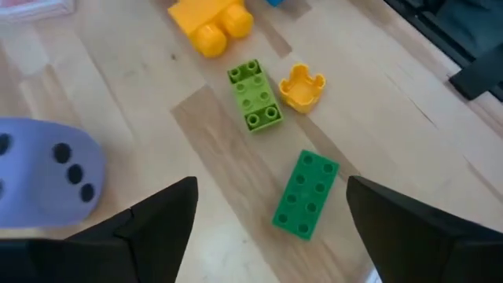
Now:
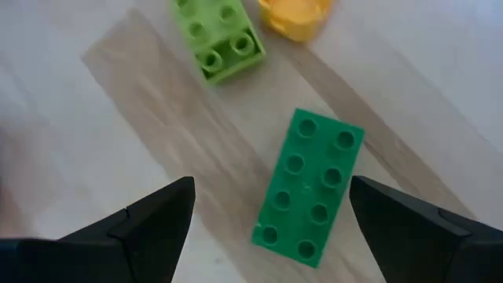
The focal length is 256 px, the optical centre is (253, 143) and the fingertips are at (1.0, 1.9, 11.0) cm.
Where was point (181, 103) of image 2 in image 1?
[229, 142]
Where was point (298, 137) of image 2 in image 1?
[303, 164]
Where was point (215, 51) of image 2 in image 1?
[256, 114]
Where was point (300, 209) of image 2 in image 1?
[301, 204]
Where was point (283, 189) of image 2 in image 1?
[292, 193]
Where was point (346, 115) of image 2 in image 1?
[327, 155]
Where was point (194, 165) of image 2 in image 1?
[234, 179]
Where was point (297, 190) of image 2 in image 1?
[301, 193]
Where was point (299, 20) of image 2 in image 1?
[302, 103]
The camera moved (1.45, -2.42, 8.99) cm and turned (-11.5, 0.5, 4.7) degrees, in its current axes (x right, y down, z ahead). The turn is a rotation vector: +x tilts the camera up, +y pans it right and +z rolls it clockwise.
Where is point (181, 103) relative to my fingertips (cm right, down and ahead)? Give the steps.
Match in image 1: (229, 142)
Lens distortion: small
With the camera's turn undone = (229, 142) rotated by (11.5, -0.5, -4.7) degrees = (224, 92)
Parallax in x = 224 - 181 = 43 px
Pixels from centre = 224 - 253 = -29 px
Depth = (focal length * move right - pixels from centre * move ahead) / parallax = (256 * 1.45 - (-29) * 8.99) / 43 = (371.2 - (-260.71)) / 43 = 631.91 / 43 = 14.7 cm
Right of the camera = (x - centre x) * depth / focal length = (181 - 253) * 14.7 / 256 = -4.1 cm
Down from the camera = (y - centre y) * depth / focal length = (103 - 143) * 14.7 / 256 = -2.3 cm
From the fingertips = (right, down, depth) - fingertips = (-4.1, -2.3, 14.7) - (1.0, 1.9, 11.0) = (-5.1, -4.2, 3.7) cm
Is that point where the fingertips would close? no
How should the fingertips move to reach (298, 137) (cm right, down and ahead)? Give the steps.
Match in image 1: (303, 164)
Lens distortion: small
With the camera's turn undone = (303, 164) rotated by (11.5, -0.5, -4.7) degrees = (300, 108)
Parallax in y = 108 - 137 = -29 px
Pixels from centre = 108 - 143 = -35 px
Depth = (focal length * move down - pixels from centre * move ahead) / parallax = (256 * (-2.42) - (-35) * 8.99) / (-29) = (-619.52 - (-314.65)) / (-29) = -304.87 / (-29) = 10.5 cm
Right of the camera = (x - centre x) * depth / focal length = (298 - 253) * 10.5 / 256 = 1.8 cm
Down from the camera = (y - centre y) * depth / focal length = (137 - 143) * 10.5 / 256 = -0.2 cm
From the fingertips = (right, down, depth) - fingertips = (1.8, -0.2, 10.5) - (1.0, 1.9, 11.0) = (0.8, -2.1, -0.5) cm
Is that point where the fingertips would close? no
